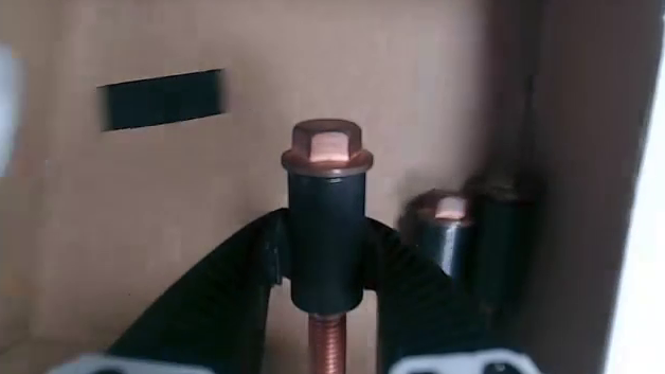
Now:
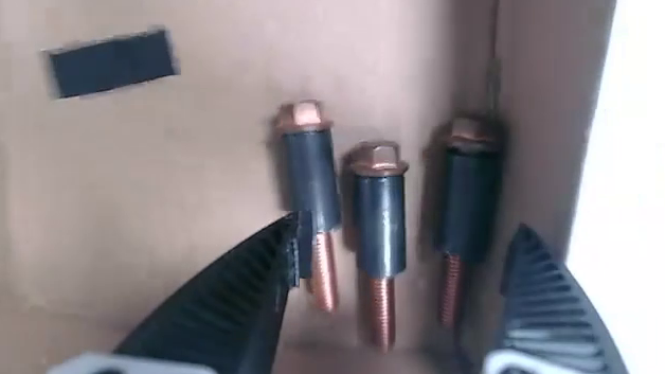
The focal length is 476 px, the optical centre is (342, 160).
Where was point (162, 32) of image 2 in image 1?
[215, 70]
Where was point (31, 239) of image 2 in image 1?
[63, 267]
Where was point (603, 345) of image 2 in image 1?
on the gripper
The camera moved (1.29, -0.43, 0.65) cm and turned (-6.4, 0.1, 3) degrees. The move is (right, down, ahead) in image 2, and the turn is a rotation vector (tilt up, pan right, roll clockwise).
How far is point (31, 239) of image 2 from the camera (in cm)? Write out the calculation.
In image 1: (63, 267)
Lens distortion: small
Corrected for the turn = (63, 267) rotated by (6.4, -0.1, -3) degrees = (72, 226)
Parallax in x = 72 - 31 = 41 px
Pixels from centre = 72 - 342 = -270 px
Depth = (focal length · move right - pixels from centre · move ahead) / parallax = (476 · 1.29 - (-270) · 0.65) / 41 = (614.04 - (-175.5)) / 41 = 789.54 / 41 = 19.3 cm
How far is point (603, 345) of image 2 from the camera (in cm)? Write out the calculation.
In image 1: it moves with the camera, so can't triangulate
Depth ≈ 8.6 cm
